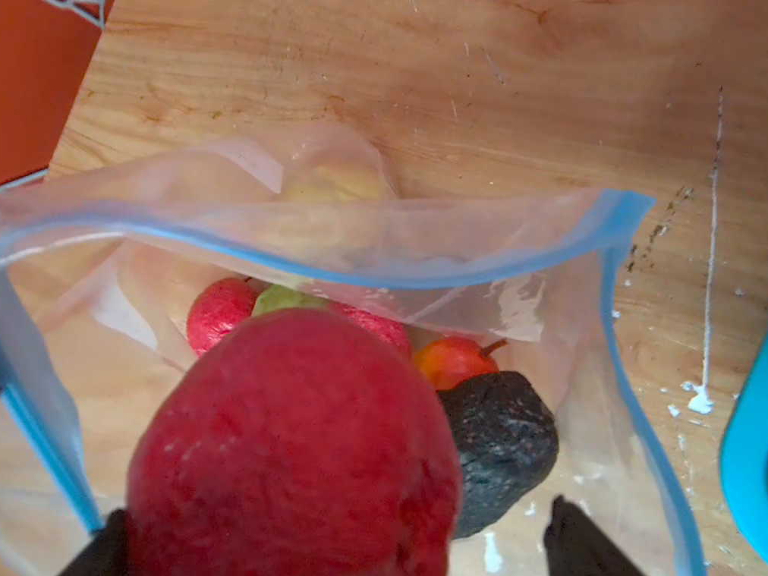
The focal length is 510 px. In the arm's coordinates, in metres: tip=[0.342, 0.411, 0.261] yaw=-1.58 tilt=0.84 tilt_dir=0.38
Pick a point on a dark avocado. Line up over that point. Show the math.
Dark avocado: at (501, 438)
Where the gripper would land: (342, 531)
Offset right in the picture ≈ 0.016 m
Offset up in the picture ≈ 0.009 m
Picture right, in the arm's axes = (cos(yaw), sin(yaw)) = (cos(-1.58), sin(-1.58)) = (-0.009, -1.000)
Picture up, in the arm's axes = (-sin(yaw), cos(yaw)) = (1.000, -0.009)
Move = offset right × picture right + offset up × picture up = 0.016 × (-0.009, -1.000) + 0.009 × (1.000, -0.009) = (0.009, -0.016) m
Goal = tip + move = (0.342, 0.411) + (0.009, -0.016) = (0.351, 0.395) m
Distance to move = √(0.009² + (-0.016)²) = 0.018 m
Lined up to begin with (within 0.02 m)? 0.018 < 0.02, so yes
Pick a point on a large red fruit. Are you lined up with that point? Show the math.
Large red fruit: at (292, 502)
Where the gripper would land: (342, 531)
Offset right in the picture ≈ -0.001 m
Offset up in the picture ≈ 0.007 m
Picture right, in the arm's axes = (cos(yaw), sin(yaw)) = (cos(-1.58), sin(-1.58)) = (-0.009, -1.000)
Picture up, in the arm's axes = (-sin(yaw), cos(yaw)) = (1.000, -0.009)
Move = offset right × picture right + offset up × picture up = -0.001 × (-0.009, -1.000) + 0.007 × (1.000, -0.009) = (0.007, 0.001) m
Goal = tip + move = (0.342, 0.411) + (0.007, 0.001) = (0.349, 0.412) m
Distance to move = √(0.007² + 0.001²) = 0.007 m
Lined up (within 0.02 m)? 0.007 < 0.02, so yes
